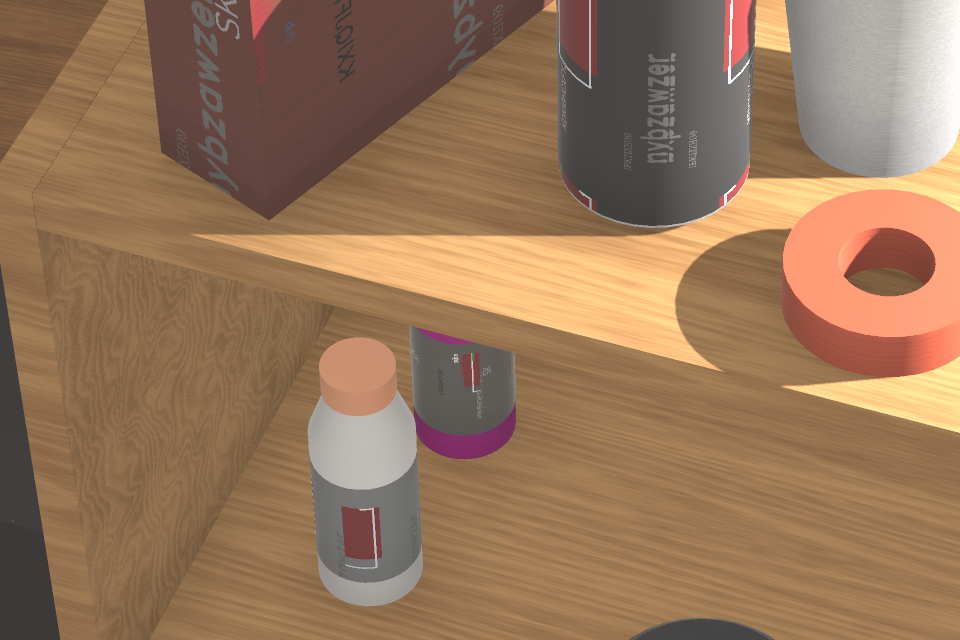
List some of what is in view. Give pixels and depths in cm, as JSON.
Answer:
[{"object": "bottle", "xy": [364, 477], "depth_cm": 151.2}]

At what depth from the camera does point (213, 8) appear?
1.261 m

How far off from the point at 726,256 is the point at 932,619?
0.312 meters

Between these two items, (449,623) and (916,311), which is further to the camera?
(449,623)

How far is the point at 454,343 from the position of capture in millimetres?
1573

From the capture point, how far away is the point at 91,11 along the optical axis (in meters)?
3.415

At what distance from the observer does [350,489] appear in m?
1.518

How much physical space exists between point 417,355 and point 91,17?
6.121ft

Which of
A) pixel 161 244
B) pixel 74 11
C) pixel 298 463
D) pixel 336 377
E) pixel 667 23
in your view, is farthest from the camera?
pixel 74 11

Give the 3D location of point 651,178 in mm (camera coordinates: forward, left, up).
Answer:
(1287, -57, 47)

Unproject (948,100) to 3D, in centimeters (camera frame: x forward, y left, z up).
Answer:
(130.2, -15.9, 7.4)

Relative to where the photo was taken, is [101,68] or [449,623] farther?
[449,623]

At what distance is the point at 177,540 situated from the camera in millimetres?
1563

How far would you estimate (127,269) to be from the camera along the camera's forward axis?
143.3cm

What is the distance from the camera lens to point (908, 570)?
1.576 m

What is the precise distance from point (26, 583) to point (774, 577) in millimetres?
540

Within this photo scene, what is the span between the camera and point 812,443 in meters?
1.626

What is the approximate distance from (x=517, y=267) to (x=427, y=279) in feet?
0.101
